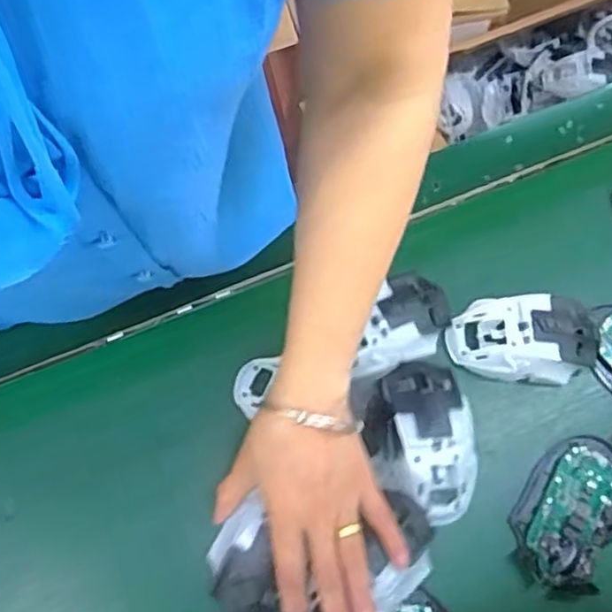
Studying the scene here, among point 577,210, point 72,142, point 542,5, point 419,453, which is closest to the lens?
point 72,142

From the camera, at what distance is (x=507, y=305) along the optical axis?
543mm

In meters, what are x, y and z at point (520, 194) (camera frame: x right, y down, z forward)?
(0.196, -0.103, 0.643)

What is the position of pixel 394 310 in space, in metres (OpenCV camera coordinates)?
(0.066, 0.004, 0.521)

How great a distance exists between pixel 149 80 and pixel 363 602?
35.1 centimetres

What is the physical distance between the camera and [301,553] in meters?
0.440

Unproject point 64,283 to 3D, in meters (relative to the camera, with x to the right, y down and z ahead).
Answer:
(-0.136, -0.012, 0.368)

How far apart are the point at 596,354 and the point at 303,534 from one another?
11.00 inches

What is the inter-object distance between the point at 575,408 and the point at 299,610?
0.866ft

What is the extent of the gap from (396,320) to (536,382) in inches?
5.10

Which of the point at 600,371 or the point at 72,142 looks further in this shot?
the point at 600,371

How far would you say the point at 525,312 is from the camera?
536mm

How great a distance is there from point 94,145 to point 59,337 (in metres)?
0.311

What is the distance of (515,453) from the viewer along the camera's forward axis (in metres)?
0.529

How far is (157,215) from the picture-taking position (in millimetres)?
317

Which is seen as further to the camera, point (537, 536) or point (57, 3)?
point (537, 536)

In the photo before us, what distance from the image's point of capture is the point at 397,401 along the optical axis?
0.504m

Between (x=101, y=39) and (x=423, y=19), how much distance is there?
0.590 feet

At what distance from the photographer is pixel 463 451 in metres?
0.495

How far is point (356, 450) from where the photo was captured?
1.499ft

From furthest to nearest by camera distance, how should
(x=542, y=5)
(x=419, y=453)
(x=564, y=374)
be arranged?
(x=542, y=5) → (x=564, y=374) → (x=419, y=453)

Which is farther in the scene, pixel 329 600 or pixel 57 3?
pixel 329 600

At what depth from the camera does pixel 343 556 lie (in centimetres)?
44.1
